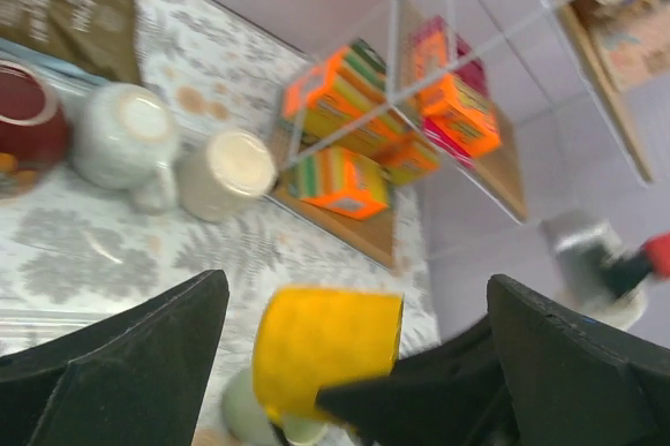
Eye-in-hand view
Which way would a fan aimed from the red mug at (35, 128) at the cream mug at (245, 416) push the air, left or right as seen by the camera?
A. left
B. right
Answer: B. right
In a mirror-image copy of the picture, is the cream mug at (245, 416) farther right than the red mug at (35, 128)?
A. yes
B. no
Answer: B. no
If objects in the photo were listed from top to bottom, which of the cream mug at (245, 416) or the red mug at (35, 128) would come earlier?
A. the cream mug
B. the red mug
Answer: B. the red mug
